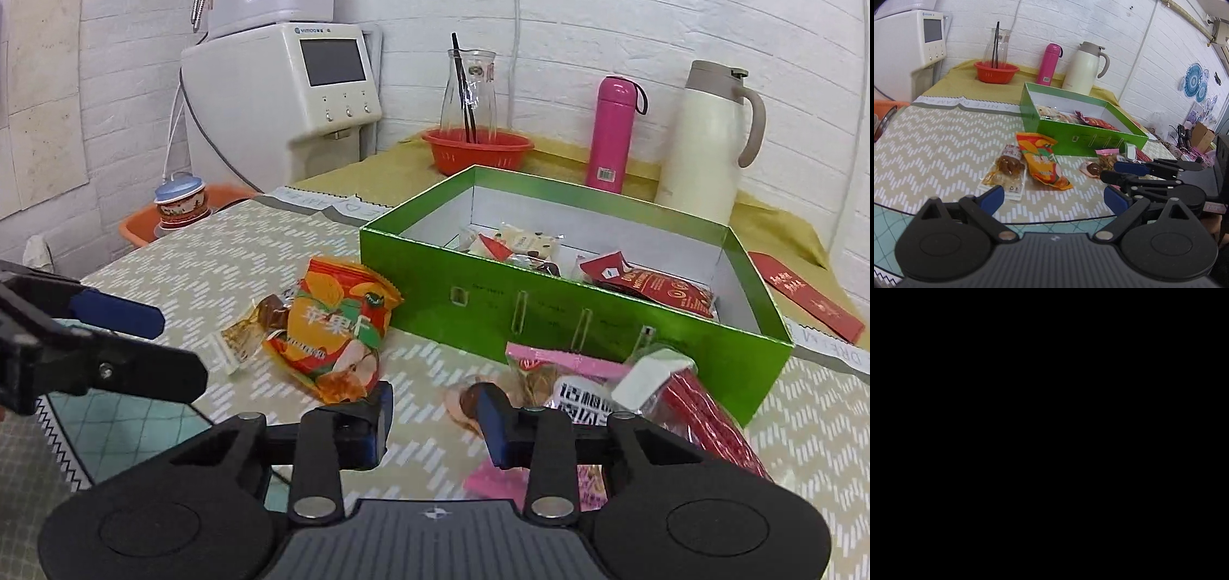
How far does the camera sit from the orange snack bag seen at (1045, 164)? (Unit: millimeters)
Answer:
238 mm
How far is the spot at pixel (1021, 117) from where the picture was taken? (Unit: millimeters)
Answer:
380 mm
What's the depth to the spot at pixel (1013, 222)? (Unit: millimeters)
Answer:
174 mm
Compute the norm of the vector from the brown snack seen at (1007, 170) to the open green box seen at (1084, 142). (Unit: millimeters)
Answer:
153 mm
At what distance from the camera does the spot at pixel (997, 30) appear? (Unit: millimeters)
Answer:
437 mm
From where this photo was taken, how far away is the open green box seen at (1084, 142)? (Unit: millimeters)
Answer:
304 mm
